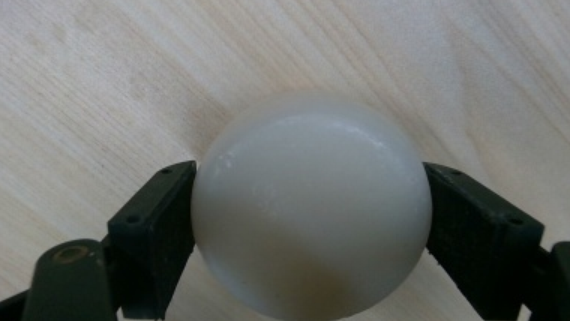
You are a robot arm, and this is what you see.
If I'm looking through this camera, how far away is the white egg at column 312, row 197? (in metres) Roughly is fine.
I'd say 0.08 m.
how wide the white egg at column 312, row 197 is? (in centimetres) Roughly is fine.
About 6 cm.
